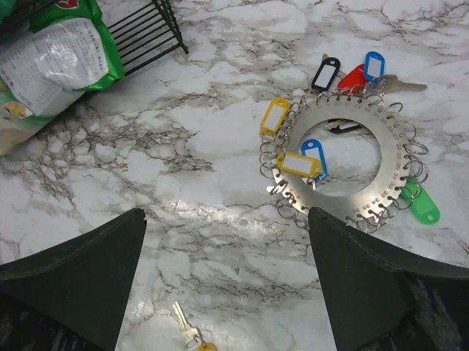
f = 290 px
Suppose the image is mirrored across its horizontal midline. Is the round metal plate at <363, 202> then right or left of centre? right
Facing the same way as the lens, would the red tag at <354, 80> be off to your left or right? right
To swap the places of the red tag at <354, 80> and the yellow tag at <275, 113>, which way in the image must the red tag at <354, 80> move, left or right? left
